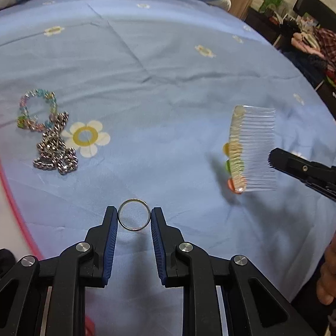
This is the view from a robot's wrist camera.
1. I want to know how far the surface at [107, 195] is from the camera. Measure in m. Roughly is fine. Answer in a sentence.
The distance from the camera to the surface at [107, 195] is 0.15 metres.
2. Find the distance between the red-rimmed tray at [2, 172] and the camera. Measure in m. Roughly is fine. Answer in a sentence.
Seen from the camera, the red-rimmed tray at [2, 172] lies at a depth of 0.12 metres.
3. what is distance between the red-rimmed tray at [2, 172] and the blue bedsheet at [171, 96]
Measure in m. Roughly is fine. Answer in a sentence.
In the real scene, the red-rimmed tray at [2, 172] and the blue bedsheet at [171, 96] are separated by 0.22 metres, point to point.
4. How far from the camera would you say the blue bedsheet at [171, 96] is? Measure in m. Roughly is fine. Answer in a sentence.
From the lens, the blue bedsheet at [171, 96] is about 0.24 metres away.
